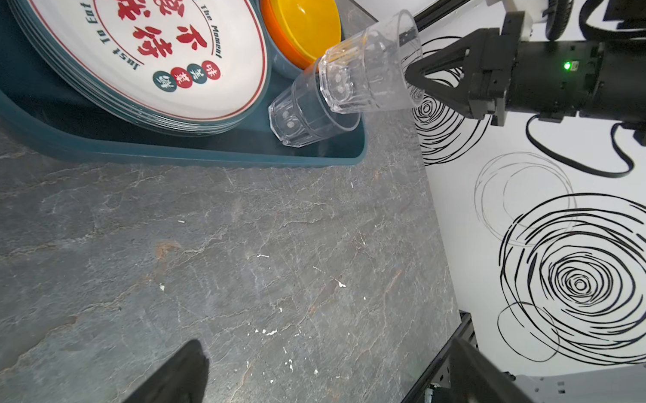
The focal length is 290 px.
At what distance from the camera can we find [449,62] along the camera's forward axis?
273 mm

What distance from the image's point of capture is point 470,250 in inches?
28.44

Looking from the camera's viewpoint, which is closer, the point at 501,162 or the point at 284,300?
the point at 284,300

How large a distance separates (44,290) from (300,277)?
0.22m

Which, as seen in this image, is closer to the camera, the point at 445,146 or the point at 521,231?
the point at 521,231

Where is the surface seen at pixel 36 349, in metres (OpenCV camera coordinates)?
(-0.176, 0.084, 0.185)

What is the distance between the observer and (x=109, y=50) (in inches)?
8.54

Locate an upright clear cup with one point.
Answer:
(303,113)

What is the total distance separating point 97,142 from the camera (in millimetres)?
163

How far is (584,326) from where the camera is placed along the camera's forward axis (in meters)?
0.59

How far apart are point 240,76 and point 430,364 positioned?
1.803 feet

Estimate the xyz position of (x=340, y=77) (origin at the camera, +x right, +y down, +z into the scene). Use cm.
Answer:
(1.8, -11.7, 28.4)

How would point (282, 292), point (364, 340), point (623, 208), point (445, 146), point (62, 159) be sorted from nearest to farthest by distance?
point (62, 159), point (282, 292), point (364, 340), point (623, 208), point (445, 146)

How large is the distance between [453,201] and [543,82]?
21.49 inches

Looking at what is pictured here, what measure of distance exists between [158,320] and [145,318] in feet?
0.03

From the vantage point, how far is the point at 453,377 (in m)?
0.09

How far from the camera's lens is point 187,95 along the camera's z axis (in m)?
0.25

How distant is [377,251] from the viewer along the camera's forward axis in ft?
1.60
